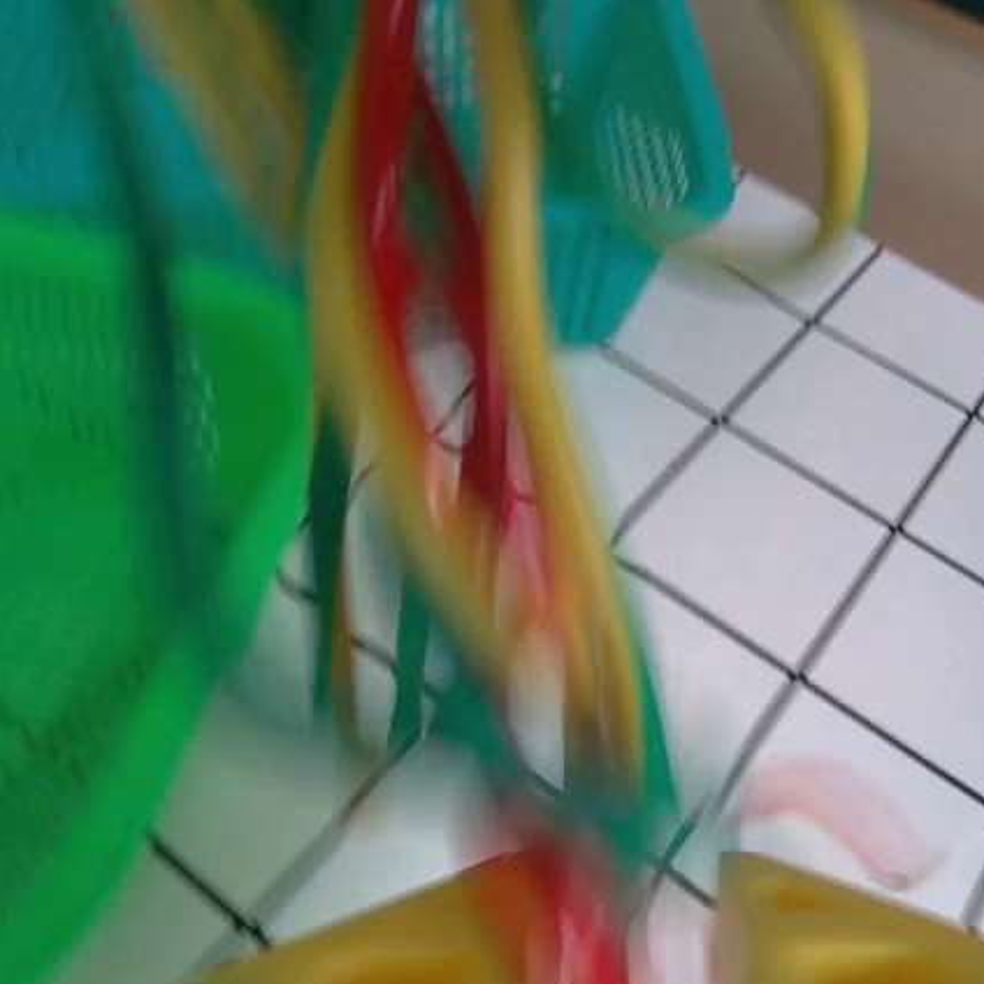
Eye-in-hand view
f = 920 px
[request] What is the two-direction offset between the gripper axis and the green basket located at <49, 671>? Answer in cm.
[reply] Shift 21.2 cm to the left and 11.2 cm down.
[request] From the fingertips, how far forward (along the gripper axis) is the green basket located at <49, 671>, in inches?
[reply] Looks like 8.2 in.
